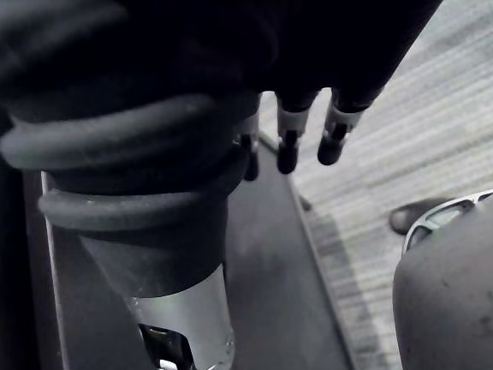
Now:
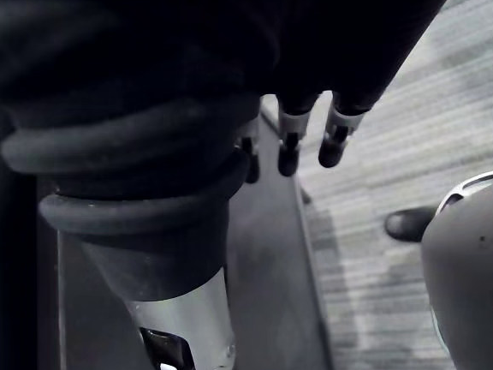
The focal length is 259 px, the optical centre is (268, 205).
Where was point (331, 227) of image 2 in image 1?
[335, 231]
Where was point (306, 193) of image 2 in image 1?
[306, 200]
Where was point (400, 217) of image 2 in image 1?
[405, 213]
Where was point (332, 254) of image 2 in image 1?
[340, 258]
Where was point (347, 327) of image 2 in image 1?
[366, 331]
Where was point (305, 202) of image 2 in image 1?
[306, 209]
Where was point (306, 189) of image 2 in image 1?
[306, 196]
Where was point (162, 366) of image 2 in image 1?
on the gripper
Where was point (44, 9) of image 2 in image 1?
on the gripper
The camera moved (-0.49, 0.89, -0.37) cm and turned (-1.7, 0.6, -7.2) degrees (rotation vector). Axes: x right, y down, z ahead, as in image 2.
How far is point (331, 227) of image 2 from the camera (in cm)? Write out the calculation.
Same point in image 1: (335, 231)
Lens distortion: small
Corrected for the turn = (335, 231) rotated by (1.7, -0.6, 7.2) degrees = (329, 231)
Shift in y = 231 - 227 = 4 px, too small to triangulate
Estimated depth ≈ 62.6 cm
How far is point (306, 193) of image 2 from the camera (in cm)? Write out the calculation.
Same point in image 1: (306, 200)
Lens distortion: small
Corrected for the turn = (306, 200) rotated by (1.7, -0.6, 7.2) degrees = (304, 197)
Shift in y = 197 - 193 = 4 px, too small to triangulate
Estimated depth ≈ 66.9 cm
